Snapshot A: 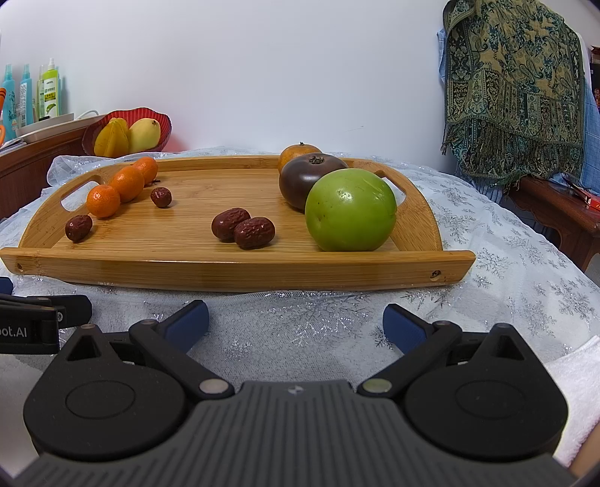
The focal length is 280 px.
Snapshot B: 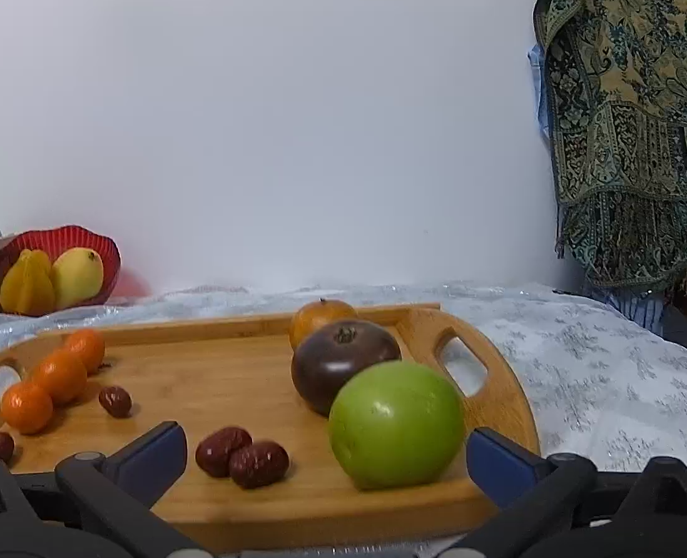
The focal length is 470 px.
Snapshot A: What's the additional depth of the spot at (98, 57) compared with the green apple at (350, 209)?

Around 14.3 inches

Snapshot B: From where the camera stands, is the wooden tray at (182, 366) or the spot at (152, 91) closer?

The wooden tray at (182, 366)

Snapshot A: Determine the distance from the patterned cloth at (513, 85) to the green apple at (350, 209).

Around 29.2 inches

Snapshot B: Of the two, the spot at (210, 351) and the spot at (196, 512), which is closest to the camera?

The spot at (196, 512)

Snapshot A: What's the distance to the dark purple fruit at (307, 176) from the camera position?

Around 9.1 inches

